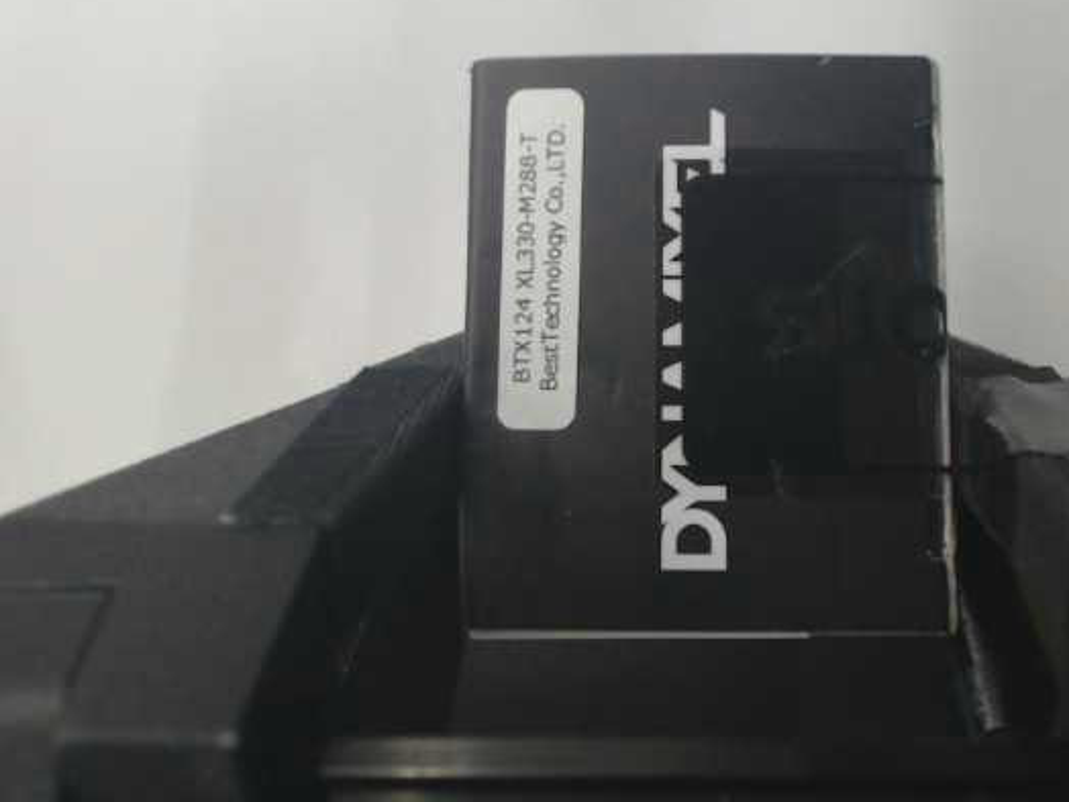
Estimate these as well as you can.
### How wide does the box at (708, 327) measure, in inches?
approximately 1.8 in

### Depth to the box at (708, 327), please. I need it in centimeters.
approximately 12.7 cm

